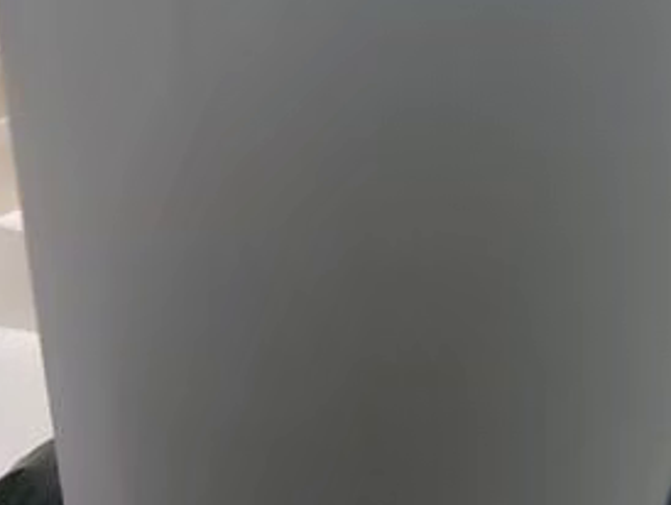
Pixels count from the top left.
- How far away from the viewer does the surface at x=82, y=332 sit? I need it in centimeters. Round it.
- 5 centimeters
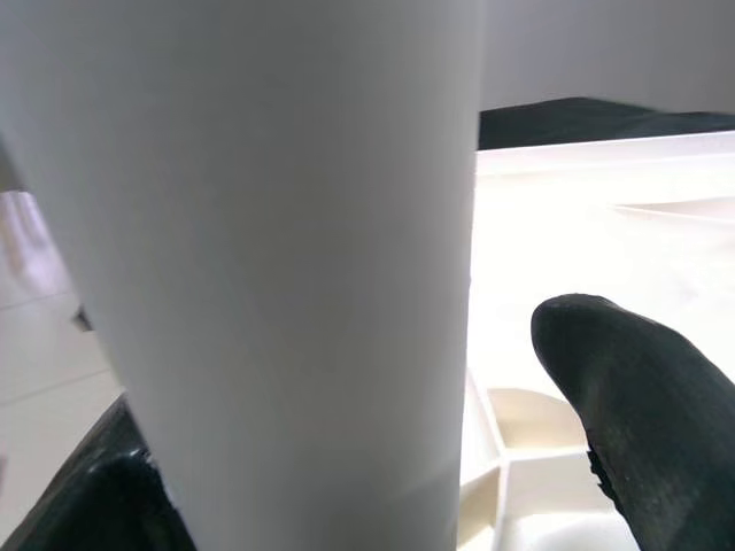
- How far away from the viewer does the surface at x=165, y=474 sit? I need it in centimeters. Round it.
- 6 centimeters
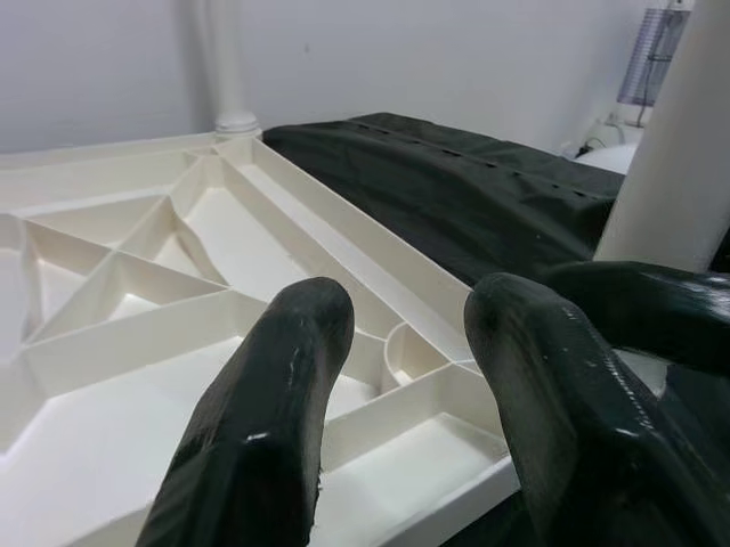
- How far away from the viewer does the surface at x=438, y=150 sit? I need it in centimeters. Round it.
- 60 centimeters
